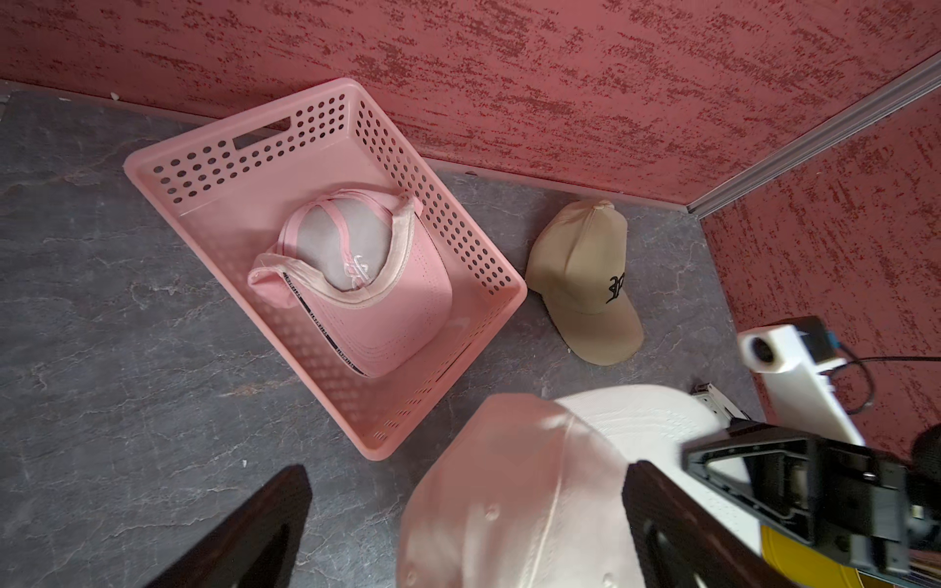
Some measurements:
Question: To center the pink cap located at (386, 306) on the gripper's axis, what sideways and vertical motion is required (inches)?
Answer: left by 3.8 in, down by 4.3 in

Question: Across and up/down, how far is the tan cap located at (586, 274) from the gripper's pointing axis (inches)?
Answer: right by 6.8 in, down by 4.2 in

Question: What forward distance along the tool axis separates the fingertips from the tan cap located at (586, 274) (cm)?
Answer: 37.6 cm

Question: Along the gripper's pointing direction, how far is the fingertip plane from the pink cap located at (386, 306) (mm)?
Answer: 289 mm

